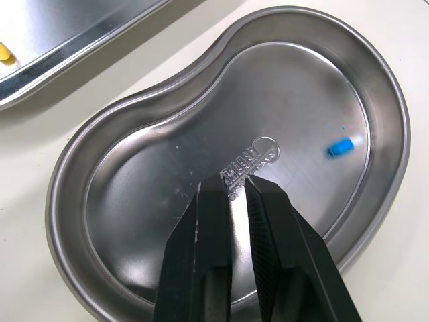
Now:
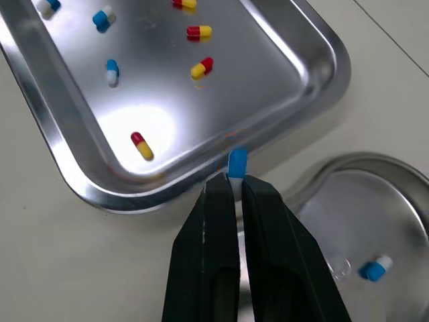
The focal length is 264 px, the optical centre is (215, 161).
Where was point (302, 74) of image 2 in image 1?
out of view
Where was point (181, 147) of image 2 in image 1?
[50, 43]
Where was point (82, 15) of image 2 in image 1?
out of view
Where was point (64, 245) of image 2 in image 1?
out of view
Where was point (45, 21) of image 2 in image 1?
out of view
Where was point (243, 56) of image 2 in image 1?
out of view
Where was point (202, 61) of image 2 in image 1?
out of view
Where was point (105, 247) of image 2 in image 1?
out of view
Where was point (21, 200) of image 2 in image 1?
out of view
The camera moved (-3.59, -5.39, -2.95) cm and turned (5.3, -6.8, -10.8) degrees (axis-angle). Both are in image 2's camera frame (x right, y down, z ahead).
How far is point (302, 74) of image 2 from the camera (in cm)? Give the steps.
Same point in image 1: out of view, so can't triangulate
Estimated depth ≈ 20.4 cm
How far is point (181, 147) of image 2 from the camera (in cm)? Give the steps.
Same point in image 1: (50, 43)
Lens distortion: small
With the camera's turn undone = (50, 43) rotated by (-5.3, 6.8, 10.8) degrees = (116, 54)
Disparity in y = 54 - 147 = -93 px
Pixels from centre = 54 - 161 = -107 px
Depth = (focal length * move down - pixels from centre * move ahead) / disparity = (264 * (-5.39) - (-107) * (-2.95)) / (-93) = (-1422.96 - 315.65) / (-93) = -1738.61 / (-93) = 18.7 cm
